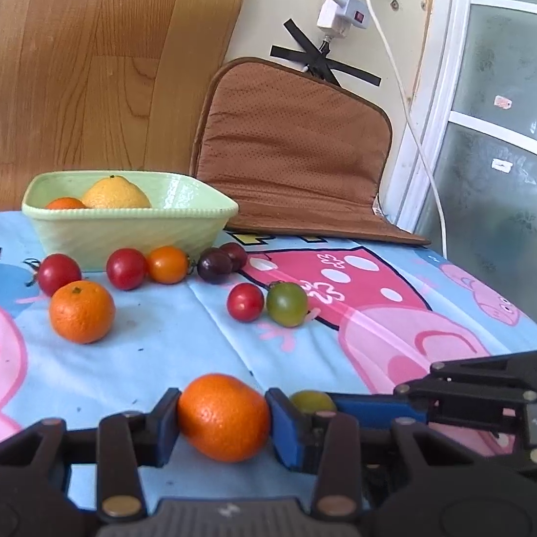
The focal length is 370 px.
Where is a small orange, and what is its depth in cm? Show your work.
Location: (223, 416)
Opposite edges: (182, 393), (264, 444)
Size in pixels = √((264 - 182)² + (444 - 393)²) = 97 px
Actual size ≈ 3.6 cm
Distance = focal length · actual size / size in pixels = 370 · 3.6 / 97 = 13.7 cm
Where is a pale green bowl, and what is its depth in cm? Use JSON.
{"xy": [188, 214], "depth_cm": 25.0}
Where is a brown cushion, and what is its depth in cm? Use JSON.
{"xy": [291, 145], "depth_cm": 50.6}
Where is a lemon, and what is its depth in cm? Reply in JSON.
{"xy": [115, 192], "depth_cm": 26.2}
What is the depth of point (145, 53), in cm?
35.8
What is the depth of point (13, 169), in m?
0.380
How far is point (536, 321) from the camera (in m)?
0.442
